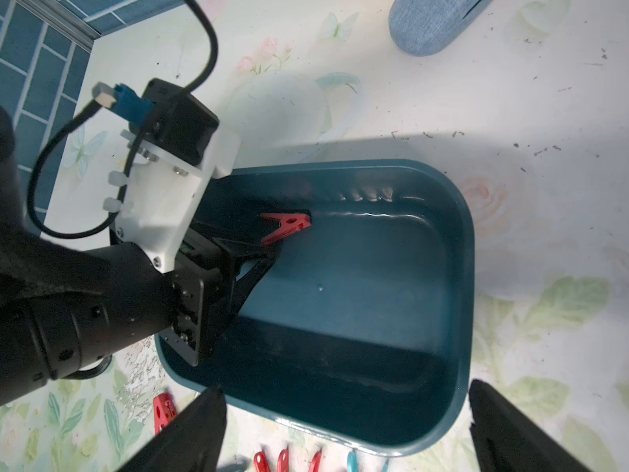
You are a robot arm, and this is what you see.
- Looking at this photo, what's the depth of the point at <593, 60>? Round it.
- 0.19 m
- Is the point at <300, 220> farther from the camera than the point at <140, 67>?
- no
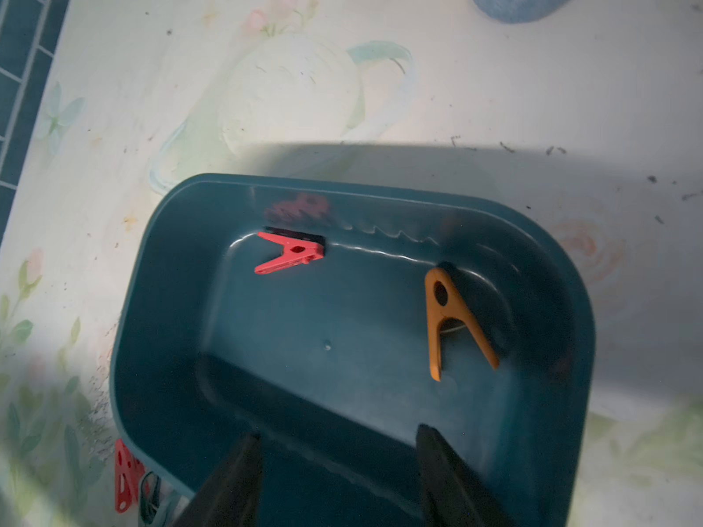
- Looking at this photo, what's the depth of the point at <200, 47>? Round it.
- 0.31 m
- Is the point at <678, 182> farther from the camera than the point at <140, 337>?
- no
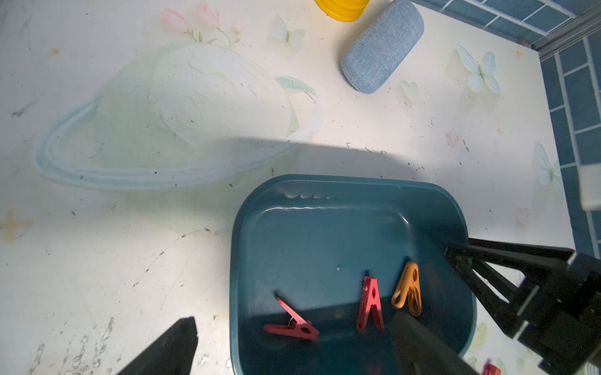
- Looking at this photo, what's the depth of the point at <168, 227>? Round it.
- 0.20 m
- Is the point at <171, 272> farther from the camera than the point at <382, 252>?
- no
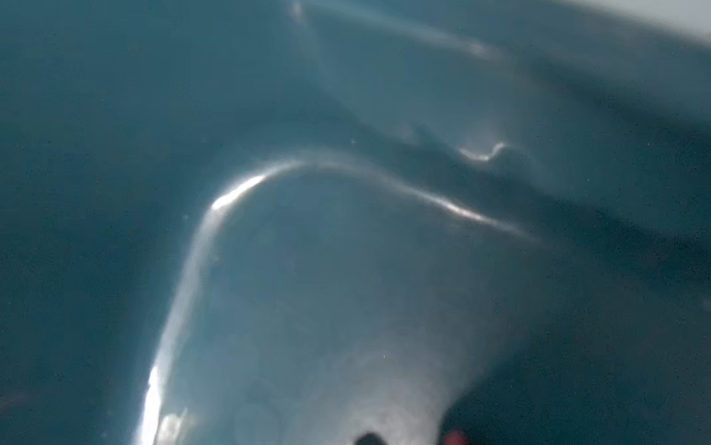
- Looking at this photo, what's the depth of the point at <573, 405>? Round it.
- 0.09 m
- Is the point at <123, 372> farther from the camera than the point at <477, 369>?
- yes
